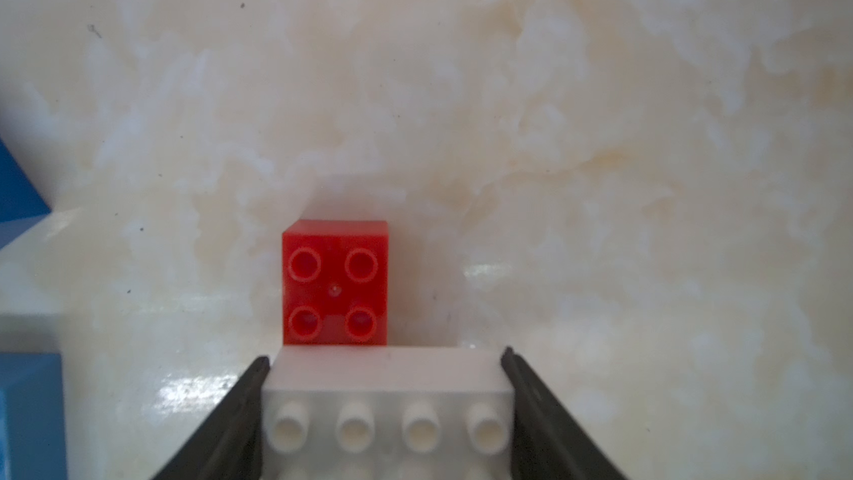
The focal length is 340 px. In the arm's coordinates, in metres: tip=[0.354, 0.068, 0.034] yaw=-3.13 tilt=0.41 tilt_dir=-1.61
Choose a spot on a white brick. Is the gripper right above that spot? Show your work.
White brick: at (386, 422)
Where the gripper would land: (389, 383)
Offset right in the image ≈ -0.001 m
Offset up in the image ≈ 0.005 m (measured in the arm's xy plane; from this camera angle, the point appears below the landing spot)
Image right, in the arm's axes = (cos(yaw), sin(yaw)) = (cos(-3.13), sin(-3.13)) = (-1.000, -0.012)
Image up, in the arm's axes = (-sin(yaw), cos(yaw)) = (0.012, -1.000)
Move = offset right × image right + offset up × image up = -0.001 × (-1.000, -0.012) + 0.005 × (0.012, -1.000) = (0.001, -0.005) m
Goal = tip + move = (0.354, 0.068) + (0.001, -0.005) = (0.355, 0.063) m
Distance to move = √(0.001² + (-0.005)²) = 0.005 m
Lined up (within 0.02 m)? 0.005 < 0.02, so yes
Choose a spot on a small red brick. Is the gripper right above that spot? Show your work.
Small red brick: at (336, 282)
Where the gripper would land: (389, 383)
Offset right in the image ≈ -0.015 m
Offset up in the image ≈ 0.027 m
Image right, in the arm's axes = (cos(yaw), sin(yaw)) = (cos(-3.13), sin(-3.13)) = (-1.000, -0.012)
Image up, in the arm's axes = (-sin(yaw), cos(yaw)) = (0.012, -1.000)
Move = offset right × image right + offset up × image up = -0.015 × (-1.000, -0.012) + 0.027 × (0.012, -1.000) = (0.015, -0.027) m
Goal = tip + move = (0.354, 0.068) + (0.015, -0.027) = (0.369, 0.041) m
Distance to move = √(0.015² + (-0.027)²) = 0.031 m
Lined up (within 0.02 m)? 0.031 ≥ 0.02, so no
